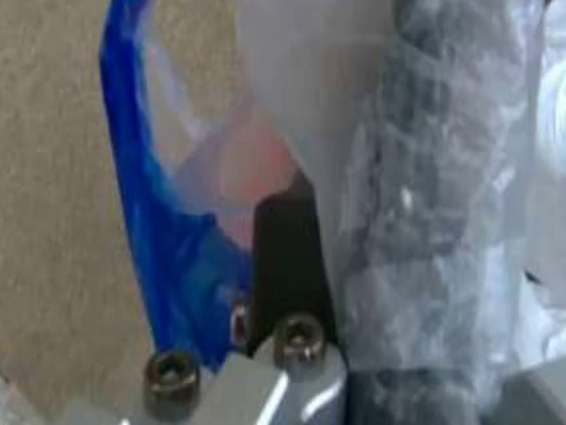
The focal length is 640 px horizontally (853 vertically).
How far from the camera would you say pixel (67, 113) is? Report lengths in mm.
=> 445 mm.
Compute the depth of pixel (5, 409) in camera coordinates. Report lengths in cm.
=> 39.6 cm.
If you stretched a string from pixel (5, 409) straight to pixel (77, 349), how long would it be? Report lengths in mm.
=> 52 mm.
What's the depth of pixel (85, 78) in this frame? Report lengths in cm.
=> 45.0 cm.
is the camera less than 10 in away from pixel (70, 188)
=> No.
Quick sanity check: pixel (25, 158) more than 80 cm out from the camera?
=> No.
